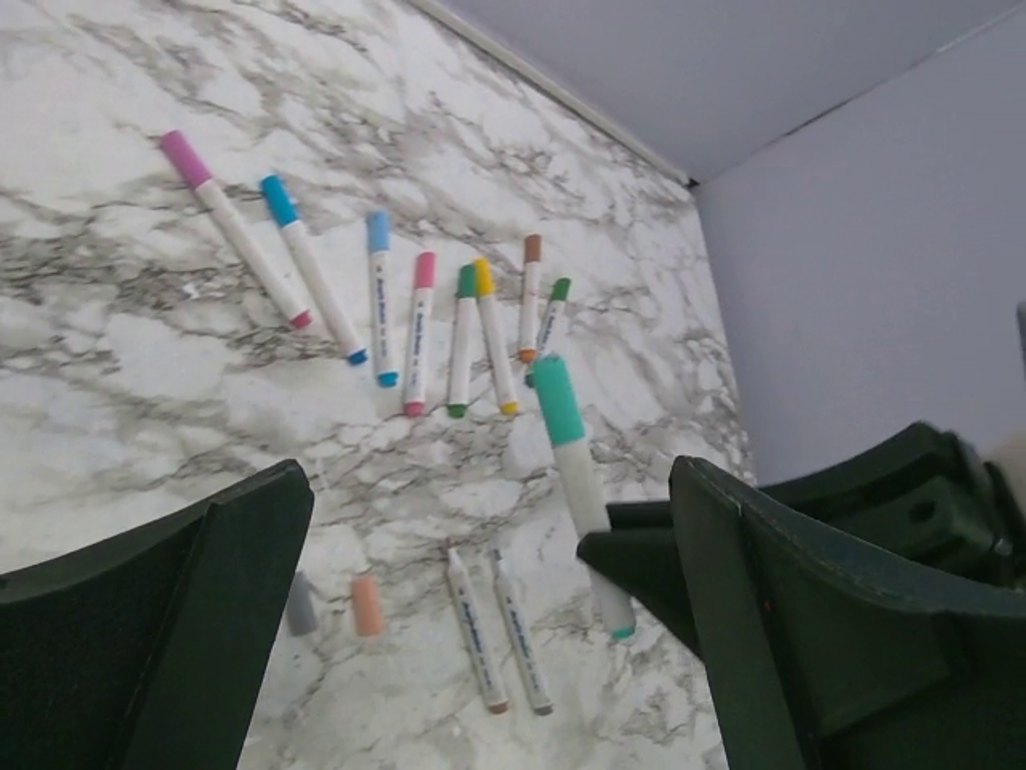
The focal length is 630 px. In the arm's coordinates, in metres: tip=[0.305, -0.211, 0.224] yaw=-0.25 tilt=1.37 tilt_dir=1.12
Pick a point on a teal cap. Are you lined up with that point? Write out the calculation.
Teal cap: pixel (553, 385)
Where the gripper would land, going straight down: (182, 567)
Offset right in the picture ≈ 0.049 m
Offset up in the picture ≈ 0.045 m
Picture right, in the arm's axes = (cos(yaw), sin(yaw)) = (cos(-0.25), sin(-0.25)) = (0.969, -0.247)
Picture up, in the arm's axes = (-sin(yaw), cos(yaw)) = (0.247, 0.969)
Move = offset right · picture right + offset up · picture up = 0.049 · (0.969, -0.247) + 0.045 · (0.247, 0.969) = (0.059, 0.032) m
New position = tip + move = (0.305, -0.211) + (0.059, 0.032) = (0.364, -0.179) m
Length of the move = √(0.059² + 0.032²) = 0.067 m
Lined up (within 0.02 m)? 0.067 ≥ 0.02, so no
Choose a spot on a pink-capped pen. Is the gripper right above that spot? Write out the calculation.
Pink-capped pen: pixel (414, 397)
Where the gripper would land, going straight down: (182, 567)
Offset right in the picture ≈ 0.116 m
Offset up in the picture ≈ 0.117 m
Picture right, in the arm's axes = (cos(yaw), sin(yaw)) = (cos(-0.25), sin(-0.25)) = (0.969, -0.247)
Picture up, in the arm's axes = (-sin(yaw), cos(yaw)) = (0.247, 0.969)
Move = offset right · picture right + offset up · picture up = 0.116 · (0.969, -0.247) + 0.117 · (0.247, 0.969) = (0.141, 0.085) m
New position = tip + move = (0.305, -0.211) + (0.141, 0.085) = (0.446, -0.126) m
Length of the move = √(0.141² + 0.085²) = 0.165 m
Lined up (within 0.02 m)? 0.165 ≥ 0.02, so no
